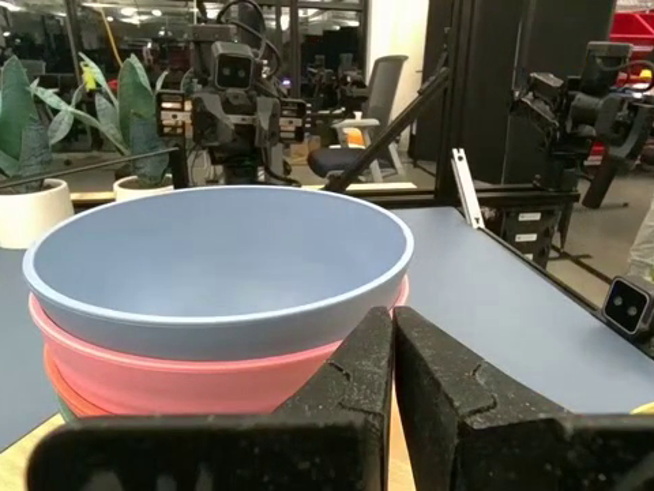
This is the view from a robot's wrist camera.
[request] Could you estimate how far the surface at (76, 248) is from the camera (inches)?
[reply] 8.1 in
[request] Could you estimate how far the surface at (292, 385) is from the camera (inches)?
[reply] 5.5 in
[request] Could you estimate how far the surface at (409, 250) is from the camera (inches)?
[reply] 6.9 in
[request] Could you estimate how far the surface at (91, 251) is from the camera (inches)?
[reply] 8.5 in
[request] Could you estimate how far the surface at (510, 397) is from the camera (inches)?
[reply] 2.4 in
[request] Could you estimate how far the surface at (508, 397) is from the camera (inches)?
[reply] 2.4 in
